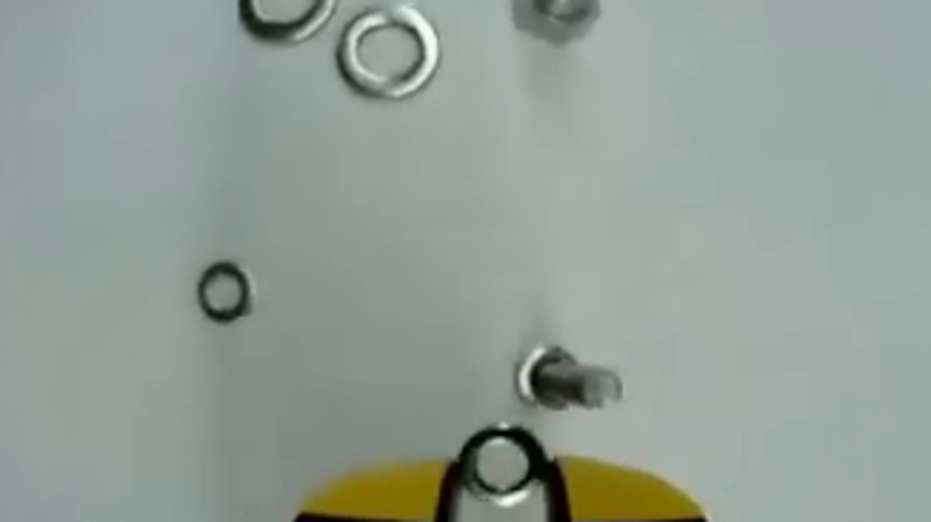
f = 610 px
Q1. Width of the small washer at [384, 18] greater than 70mm? (Y/N)
A1. N

Q2. Find the distance between the small washer at [384, 18] and the camera.
A2. 203mm

